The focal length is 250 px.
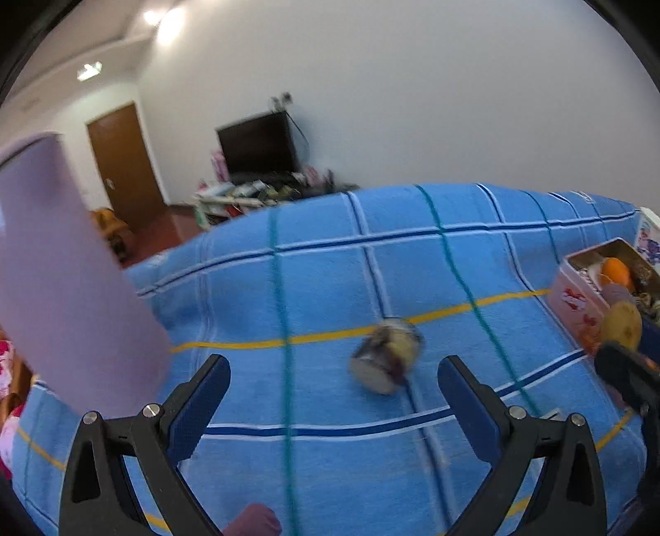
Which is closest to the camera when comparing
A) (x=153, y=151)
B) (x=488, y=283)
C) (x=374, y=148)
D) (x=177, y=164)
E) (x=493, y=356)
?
(x=493, y=356)

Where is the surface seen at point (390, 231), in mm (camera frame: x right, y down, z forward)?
(54, -49, 226)

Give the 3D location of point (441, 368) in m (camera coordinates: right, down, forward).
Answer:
(0.050, 0.038, 0.103)

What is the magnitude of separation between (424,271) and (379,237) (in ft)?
0.166

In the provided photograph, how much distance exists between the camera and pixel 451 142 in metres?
0.988

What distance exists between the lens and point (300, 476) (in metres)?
0.112

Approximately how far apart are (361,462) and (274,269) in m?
0.163

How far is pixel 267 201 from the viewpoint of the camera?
4.787ft

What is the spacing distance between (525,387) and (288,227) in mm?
239

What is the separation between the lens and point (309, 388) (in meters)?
0.161

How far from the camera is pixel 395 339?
0.470ft

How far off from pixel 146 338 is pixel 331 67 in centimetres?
152.7

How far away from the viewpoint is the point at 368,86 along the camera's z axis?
1019 millimetres

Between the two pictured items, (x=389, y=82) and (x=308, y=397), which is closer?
(x=308, y=397)

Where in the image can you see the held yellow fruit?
(623, 326)

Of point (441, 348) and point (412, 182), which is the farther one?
point (412, 182)

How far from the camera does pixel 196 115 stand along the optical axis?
1.851 m

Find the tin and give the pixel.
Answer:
[578,297]

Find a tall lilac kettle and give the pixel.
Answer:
(62, 289)

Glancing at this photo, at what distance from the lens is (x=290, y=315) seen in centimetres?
20.2
